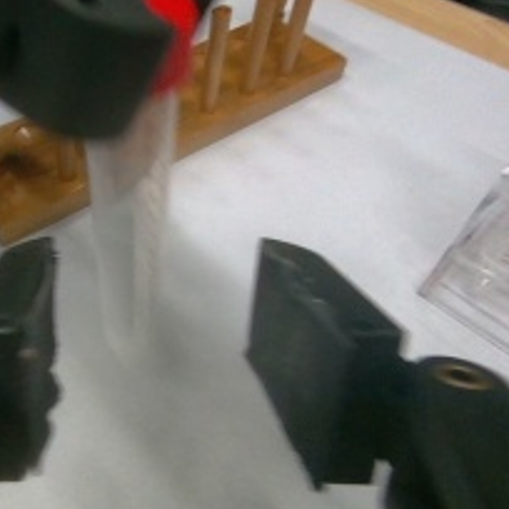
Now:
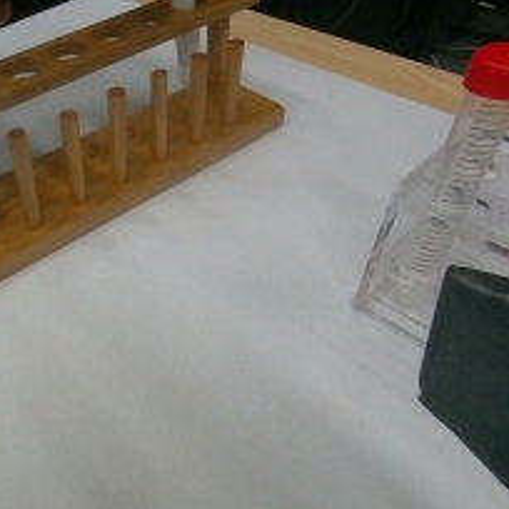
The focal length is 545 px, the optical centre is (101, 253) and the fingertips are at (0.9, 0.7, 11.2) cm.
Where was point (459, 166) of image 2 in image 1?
out of view
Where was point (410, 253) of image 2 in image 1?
[499, 242]
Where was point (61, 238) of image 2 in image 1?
[95, 192]
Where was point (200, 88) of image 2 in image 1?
[263, 31]
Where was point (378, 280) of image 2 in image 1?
[452, 266]
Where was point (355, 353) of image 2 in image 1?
[417, 343]
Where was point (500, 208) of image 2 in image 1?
out of view
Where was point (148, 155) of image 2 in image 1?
[196, 104]
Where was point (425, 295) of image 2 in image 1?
[506, 288]
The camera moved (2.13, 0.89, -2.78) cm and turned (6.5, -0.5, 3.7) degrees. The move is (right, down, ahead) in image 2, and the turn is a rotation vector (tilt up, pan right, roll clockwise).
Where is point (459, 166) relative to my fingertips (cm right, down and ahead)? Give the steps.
In image 1: out of view, so can't triangulate
Estimated depth ≈ 19.8 cm
Right of the camera ≈ 13.2 cm
Down from the camera ≈ -3.2 cm
Offset = (right, down, depth) − fingertips = (13.2, -3.2, 19.8) − (0.9, 0.7, 11.2) = (12.3, -3.9, 8.6) cm
If I closed now, would that point be between the fingertips? no
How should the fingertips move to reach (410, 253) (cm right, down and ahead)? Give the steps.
In image 1: (499, 242)
Lens distortion: small
Corrected for the turn = (499, 242) rotated by (-6.5, 0.5, -3.7) degrees = (507, 278)
Parallax in x = 507 − 410 = 97 px
Pixels from centre = 507 − 101 = 406 px
Depth = (focal length × move right − pixels from centre × move ahead) / parallax = (545 × 2.13 − 406 × (-2.78)) / 97 = (1160.85 − (-1128.68)) / 97 = 2289.53 / 97 = 23.6 cm
Right of the camera = (x − centre x) × depth / focal length = (410 − 101) × 23.6 / 545 = 13.4 cm
Down from the camera = (y − centre y) × depth / focal length = (253 − 253) × 23.6 / 545 = 0.0 cm
Offset = (right, down, depth) − fingertips = (13.4, 0.0, 23.6) − (0.9, 0.7, 11.2) = (12.5, -0.7, 12.4) cm
If I closed now, would that point be between the fingertips? no
